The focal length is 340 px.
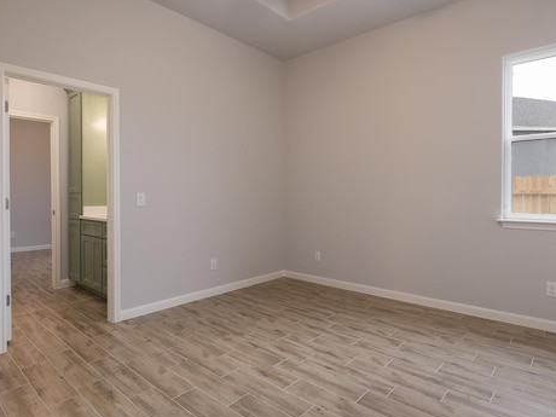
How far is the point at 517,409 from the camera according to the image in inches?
74.1

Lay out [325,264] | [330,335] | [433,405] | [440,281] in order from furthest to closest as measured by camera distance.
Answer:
[325,264], [440,281], [330,335], [433,405]

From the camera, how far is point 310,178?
468cm

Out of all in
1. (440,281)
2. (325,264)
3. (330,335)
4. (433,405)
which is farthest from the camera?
(325,264)

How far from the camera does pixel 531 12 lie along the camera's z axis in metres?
2.85

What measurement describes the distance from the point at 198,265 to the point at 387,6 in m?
3.45

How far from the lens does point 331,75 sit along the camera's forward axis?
4339 millimetres

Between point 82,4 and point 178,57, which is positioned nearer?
point 82,4

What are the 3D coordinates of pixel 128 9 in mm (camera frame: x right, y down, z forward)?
(-1423, -1918, 3315)

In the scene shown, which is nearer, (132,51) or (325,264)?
(132,51)

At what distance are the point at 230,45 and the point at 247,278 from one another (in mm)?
2967

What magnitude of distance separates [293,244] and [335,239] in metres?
0.74

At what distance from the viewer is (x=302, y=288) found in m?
4.42

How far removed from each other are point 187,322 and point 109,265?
0.92 meters

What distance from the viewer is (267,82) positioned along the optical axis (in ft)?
15.5

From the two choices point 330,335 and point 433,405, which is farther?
point 330,335

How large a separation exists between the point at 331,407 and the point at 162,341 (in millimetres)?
1565

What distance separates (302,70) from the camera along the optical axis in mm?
4683

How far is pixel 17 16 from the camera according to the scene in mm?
2708

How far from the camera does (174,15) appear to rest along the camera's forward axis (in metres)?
3.64

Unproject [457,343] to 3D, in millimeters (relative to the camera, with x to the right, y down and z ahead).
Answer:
(1451, 1088, 2702)

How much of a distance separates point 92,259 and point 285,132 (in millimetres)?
2949

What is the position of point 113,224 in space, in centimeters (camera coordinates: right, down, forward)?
(-154, 14, 332)
